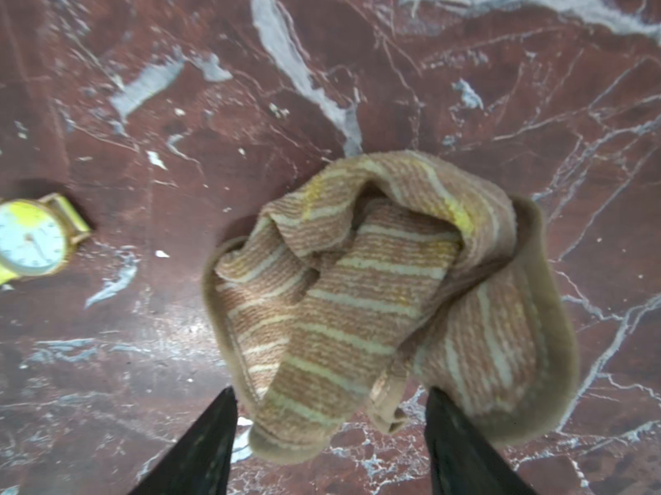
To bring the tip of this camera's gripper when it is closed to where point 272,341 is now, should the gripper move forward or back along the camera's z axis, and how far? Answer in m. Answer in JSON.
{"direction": "forward", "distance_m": 0.046}

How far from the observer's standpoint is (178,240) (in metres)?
0.130

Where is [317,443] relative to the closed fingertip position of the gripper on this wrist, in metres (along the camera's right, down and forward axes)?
(-0.005, 0.014, 0.001)

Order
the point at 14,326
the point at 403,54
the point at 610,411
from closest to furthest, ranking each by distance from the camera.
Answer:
the point at 403,54, the point at 14,326, the point at 610,411

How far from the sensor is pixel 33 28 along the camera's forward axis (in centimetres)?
10.4

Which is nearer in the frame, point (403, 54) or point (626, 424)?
point (403, 54)

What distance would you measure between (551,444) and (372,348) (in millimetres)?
181

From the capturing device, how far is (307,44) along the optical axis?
111 mm

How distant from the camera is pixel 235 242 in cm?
13.1

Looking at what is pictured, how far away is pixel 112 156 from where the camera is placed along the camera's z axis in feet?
0.388

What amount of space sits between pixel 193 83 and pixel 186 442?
0.118m

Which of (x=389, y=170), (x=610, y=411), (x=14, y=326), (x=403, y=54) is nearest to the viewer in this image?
(x=389, y=170)

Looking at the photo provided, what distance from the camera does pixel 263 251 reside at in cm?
12.0

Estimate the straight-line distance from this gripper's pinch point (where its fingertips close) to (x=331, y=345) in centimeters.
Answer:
1.8

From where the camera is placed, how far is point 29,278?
0.132 m

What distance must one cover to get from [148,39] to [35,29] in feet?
0.135

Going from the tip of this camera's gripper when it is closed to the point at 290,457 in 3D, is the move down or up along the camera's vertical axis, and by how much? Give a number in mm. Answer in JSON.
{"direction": "down", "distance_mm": 18}

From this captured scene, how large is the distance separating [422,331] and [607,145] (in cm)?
12.4

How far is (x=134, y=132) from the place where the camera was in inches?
4.57

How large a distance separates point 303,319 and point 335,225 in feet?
0.115

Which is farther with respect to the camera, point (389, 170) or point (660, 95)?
point (660, 95)

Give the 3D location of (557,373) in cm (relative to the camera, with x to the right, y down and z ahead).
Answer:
(5.8, 3.0, 7.2)

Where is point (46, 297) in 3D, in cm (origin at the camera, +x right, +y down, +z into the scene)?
(-13.8, 2.2, 13.5)

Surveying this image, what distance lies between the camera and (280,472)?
17.5cm

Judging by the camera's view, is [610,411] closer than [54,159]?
No

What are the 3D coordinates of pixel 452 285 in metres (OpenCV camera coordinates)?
(0.041, 0.012, 0.095)

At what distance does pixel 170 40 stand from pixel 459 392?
0.155 meters
